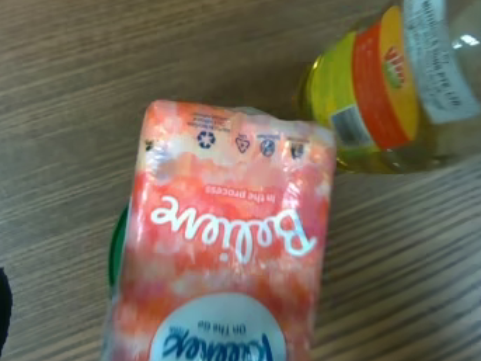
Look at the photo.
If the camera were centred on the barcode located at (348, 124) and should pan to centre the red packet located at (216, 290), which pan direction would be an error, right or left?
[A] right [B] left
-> [A] right
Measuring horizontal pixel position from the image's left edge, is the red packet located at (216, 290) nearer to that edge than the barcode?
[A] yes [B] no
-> [A] yes
